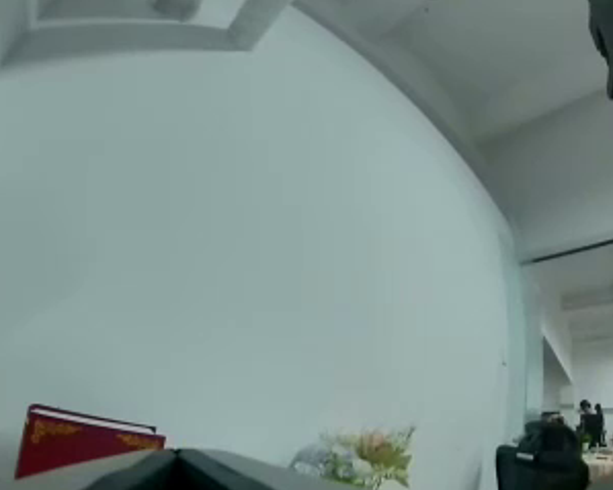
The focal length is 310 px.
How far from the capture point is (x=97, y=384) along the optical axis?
34.2 centimetres

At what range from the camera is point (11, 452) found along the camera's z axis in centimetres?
22.1

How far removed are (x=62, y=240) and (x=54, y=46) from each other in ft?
1.465

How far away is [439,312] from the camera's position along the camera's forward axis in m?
1.139

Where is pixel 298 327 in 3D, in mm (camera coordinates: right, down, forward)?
(-12, 169, 649)

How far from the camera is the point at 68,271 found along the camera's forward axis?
0.362 metres

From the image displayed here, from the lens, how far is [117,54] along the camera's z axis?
54.7cm

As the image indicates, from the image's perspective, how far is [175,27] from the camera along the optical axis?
69.0cm

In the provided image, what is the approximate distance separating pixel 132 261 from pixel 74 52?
1.566ft

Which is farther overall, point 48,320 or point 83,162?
point 83,162

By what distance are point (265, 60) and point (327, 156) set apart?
334 millimetres

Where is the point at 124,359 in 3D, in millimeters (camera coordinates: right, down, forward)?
(-264, 172, 383)

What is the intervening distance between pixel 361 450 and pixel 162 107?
2.659 feet

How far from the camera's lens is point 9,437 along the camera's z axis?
0.226m

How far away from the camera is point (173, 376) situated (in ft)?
1.416

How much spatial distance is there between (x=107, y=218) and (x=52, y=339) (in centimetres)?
21.8

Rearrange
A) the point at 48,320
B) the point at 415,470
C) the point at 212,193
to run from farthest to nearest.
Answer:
the point at 415,470, the point at 212,193, the point at 48,320

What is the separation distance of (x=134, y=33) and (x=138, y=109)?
24.7 centimetres

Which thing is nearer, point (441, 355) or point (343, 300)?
point (343, 300)

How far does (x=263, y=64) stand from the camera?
0.866m

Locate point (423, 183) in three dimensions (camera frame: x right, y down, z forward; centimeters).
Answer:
(47.6, -24.9, 134.0)

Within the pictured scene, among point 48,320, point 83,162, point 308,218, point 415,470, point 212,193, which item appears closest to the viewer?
point 48,320

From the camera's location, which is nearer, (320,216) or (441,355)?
(320,216)
